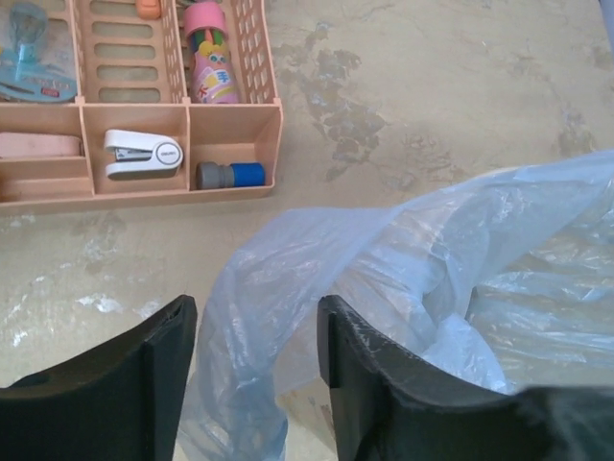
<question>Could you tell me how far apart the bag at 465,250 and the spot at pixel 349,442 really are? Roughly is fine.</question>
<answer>Around 15 cm.</answer>
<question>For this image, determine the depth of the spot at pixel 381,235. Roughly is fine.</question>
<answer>Around 20 cm.</answer>
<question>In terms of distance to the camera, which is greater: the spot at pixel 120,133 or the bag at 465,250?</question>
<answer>The spot at pixel 120,133.</answer>
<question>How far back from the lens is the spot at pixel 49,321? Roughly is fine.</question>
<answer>Around 34 cm.</answer>
